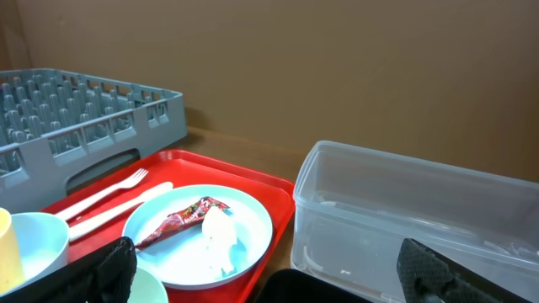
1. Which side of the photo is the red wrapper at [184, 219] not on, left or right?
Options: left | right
right
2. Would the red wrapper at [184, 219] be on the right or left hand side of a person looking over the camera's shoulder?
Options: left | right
left
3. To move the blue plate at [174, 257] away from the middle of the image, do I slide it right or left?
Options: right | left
left
